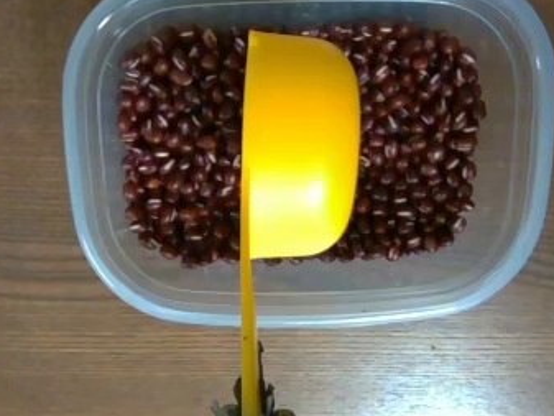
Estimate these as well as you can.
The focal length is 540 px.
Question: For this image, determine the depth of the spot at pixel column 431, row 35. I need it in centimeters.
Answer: 19.8 cm.

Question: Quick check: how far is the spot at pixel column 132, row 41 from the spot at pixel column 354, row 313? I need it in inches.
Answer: 4.7 in.

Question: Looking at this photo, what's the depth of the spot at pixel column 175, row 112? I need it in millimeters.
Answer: 198 mm.

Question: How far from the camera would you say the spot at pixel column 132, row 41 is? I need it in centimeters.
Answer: 18.3 cm.

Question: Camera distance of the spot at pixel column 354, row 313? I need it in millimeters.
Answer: 185 mm.

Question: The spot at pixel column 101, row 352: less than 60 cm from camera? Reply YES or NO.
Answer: YES.

